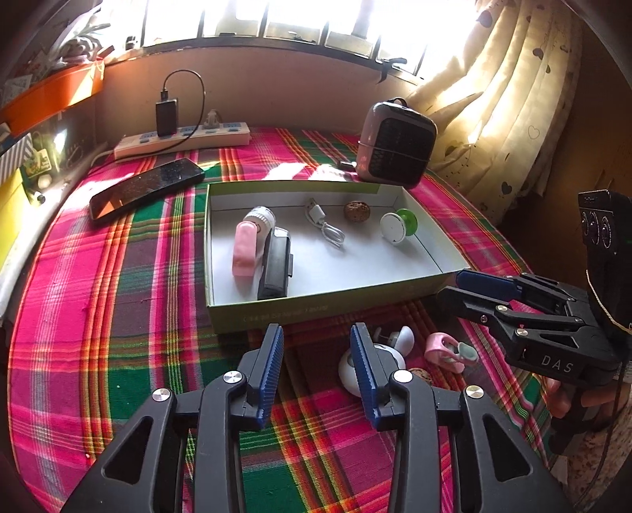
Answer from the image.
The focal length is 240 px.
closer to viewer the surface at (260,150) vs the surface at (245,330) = the surface at (245,330)
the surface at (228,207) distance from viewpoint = 24.2 centimetres
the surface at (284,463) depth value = 11.0 centimetres
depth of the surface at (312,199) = 25.4 centimetres
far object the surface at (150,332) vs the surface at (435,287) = the surface at (435,287)
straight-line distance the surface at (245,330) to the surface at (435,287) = 17.3 centimetres
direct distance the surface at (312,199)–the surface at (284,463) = 23.9 centimetres
